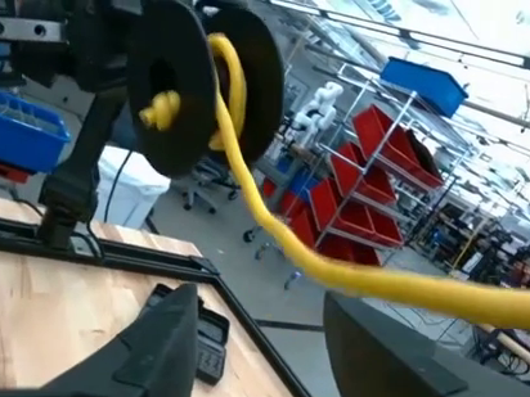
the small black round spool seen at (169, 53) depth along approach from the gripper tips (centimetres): 8.5
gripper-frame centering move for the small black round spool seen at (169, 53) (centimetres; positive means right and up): -3.3, 6.5
